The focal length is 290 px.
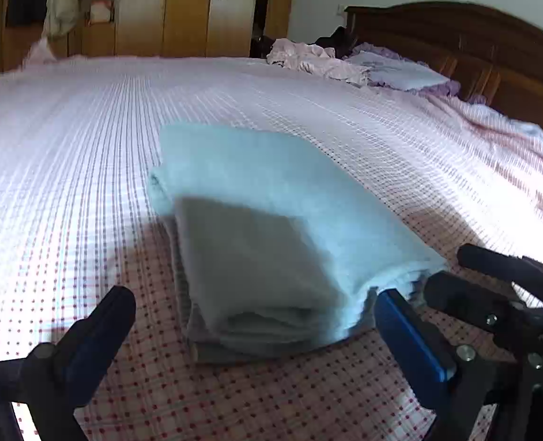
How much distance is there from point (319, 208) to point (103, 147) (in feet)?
0.737

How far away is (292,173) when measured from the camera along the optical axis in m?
0.209

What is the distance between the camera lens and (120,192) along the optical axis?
0.634ft

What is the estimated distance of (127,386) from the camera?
0.090m

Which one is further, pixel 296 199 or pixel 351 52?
pixel 351 52

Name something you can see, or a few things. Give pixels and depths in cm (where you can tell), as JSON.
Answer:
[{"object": "dark wooden headboard", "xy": [501, 48]}, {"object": "pink checked bedspread", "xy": [29, 177], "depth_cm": 19.0}, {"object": "purple pillow", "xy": [402, 72], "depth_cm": 120.8}, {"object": "light blue-grey pants", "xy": [280, 241], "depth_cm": 14.5}]

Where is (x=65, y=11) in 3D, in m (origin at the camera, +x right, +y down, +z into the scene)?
(-2.046, -2.093, 1.766)

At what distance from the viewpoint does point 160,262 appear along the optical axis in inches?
5.84

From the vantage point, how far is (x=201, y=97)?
0.464 meters

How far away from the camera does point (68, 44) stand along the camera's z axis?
2.054 metres

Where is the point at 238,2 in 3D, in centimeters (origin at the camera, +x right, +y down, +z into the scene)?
(-28.7, -212.6, 222.9)

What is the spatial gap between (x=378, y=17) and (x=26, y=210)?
2146mm

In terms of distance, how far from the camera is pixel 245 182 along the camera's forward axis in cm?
18.7

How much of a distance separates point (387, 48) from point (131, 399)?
1995 mm

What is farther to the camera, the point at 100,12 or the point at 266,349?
the point at 100,12

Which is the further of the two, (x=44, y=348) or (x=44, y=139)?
(x=44, y=139)

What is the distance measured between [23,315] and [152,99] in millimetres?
417

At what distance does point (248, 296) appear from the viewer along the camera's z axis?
0.365 ft
